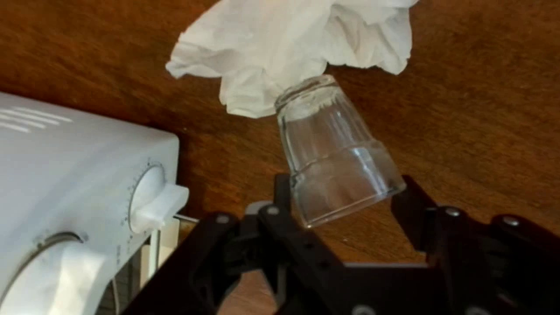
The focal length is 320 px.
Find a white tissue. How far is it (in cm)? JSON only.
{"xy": [259, 43], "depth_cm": 17.0}
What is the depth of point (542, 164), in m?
0.215
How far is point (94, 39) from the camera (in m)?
0.223
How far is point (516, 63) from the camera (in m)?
0.197
